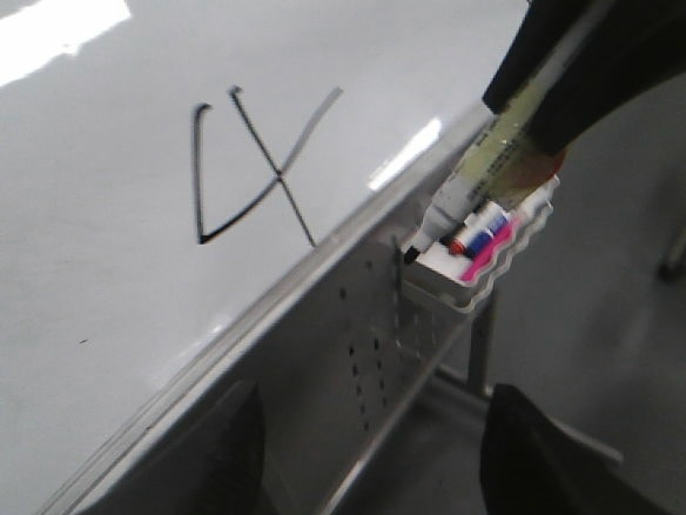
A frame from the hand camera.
Question: Are my fingertips within 20 centimetres of the marker at 495,165? Return a boolean.
Answer: true

